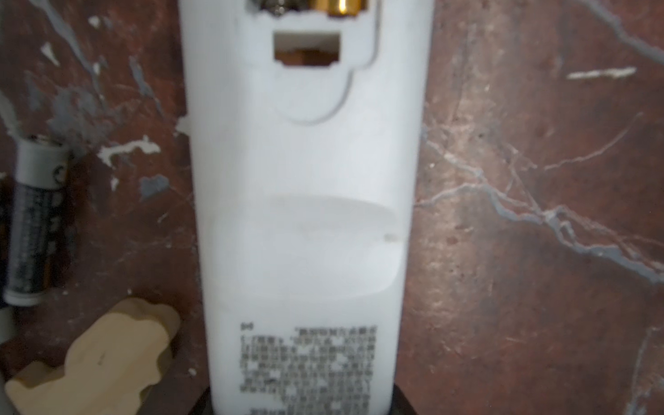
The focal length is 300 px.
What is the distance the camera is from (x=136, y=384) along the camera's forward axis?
0.079 meters

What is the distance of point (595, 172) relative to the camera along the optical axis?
8.6 cm

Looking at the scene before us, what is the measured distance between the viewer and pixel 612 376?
0.100 meters

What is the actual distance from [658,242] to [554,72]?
55mm

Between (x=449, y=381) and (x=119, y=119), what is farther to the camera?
(x=449, y=381)

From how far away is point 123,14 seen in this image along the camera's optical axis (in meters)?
0.069

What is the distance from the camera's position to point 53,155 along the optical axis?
6.7cm

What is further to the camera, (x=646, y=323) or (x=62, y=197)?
(x=646, y=323)

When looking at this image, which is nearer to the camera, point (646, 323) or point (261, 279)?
point (261, 279)

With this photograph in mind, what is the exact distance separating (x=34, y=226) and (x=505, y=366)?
0.138 meters

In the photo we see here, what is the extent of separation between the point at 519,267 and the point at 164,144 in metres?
0.102

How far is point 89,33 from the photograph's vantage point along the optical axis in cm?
7.0

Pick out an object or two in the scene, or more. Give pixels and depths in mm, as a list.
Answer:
- remote (304, 242): 63 mm

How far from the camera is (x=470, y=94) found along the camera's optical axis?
79 millimetres

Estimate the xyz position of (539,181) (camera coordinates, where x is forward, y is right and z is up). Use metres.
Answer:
(0.085, 0.054, 0.006)

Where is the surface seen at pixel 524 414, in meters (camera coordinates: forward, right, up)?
(0.101, 0.062, -0.064)

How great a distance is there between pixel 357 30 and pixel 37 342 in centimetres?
12.2

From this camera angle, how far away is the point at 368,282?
67mm
